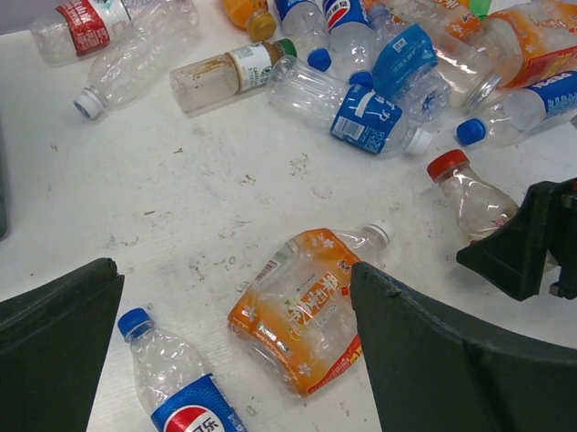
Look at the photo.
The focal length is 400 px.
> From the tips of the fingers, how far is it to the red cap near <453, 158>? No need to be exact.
around 36 cm
